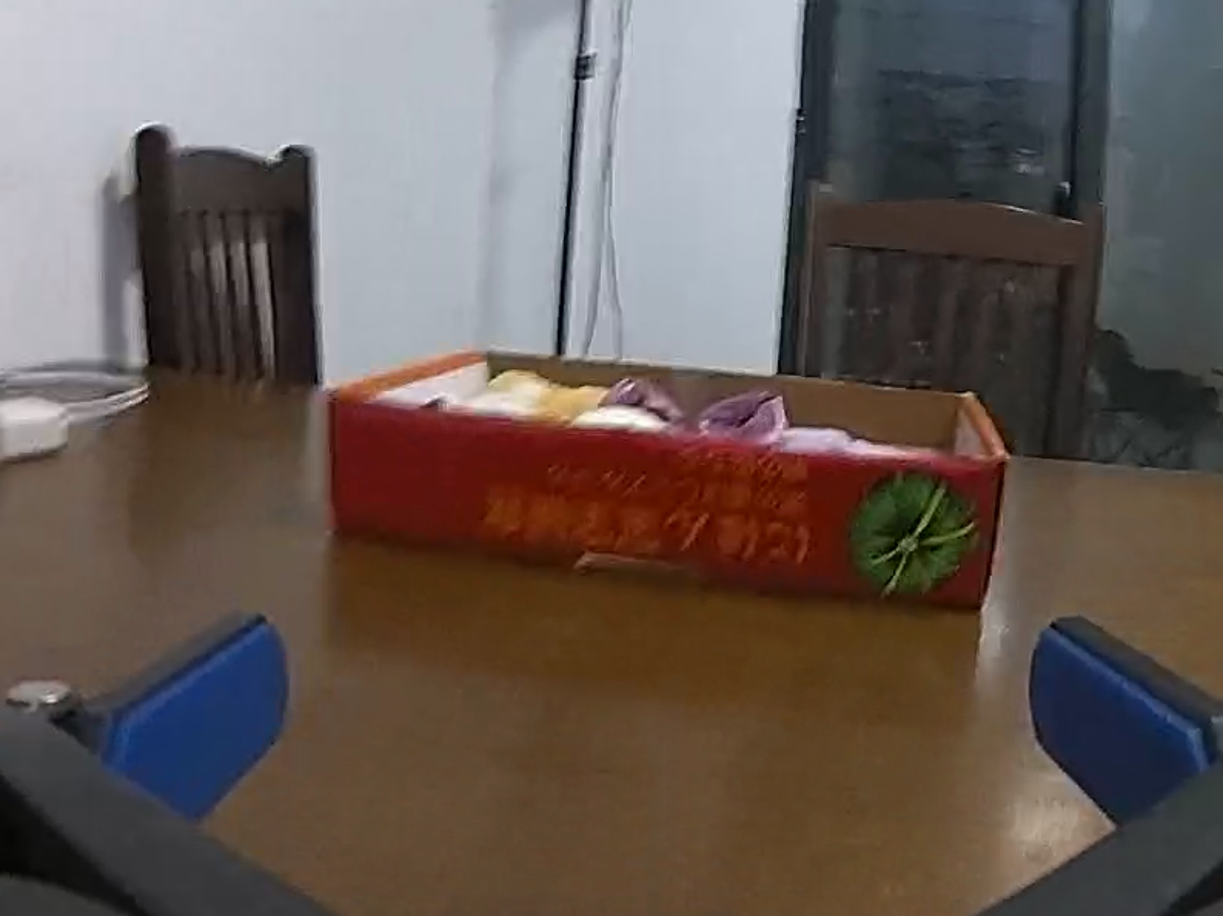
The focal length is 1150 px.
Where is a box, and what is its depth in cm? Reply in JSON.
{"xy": [886, 527], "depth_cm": 50.7}
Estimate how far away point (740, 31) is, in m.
2.181
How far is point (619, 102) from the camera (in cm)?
222.2
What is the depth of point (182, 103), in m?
1.197
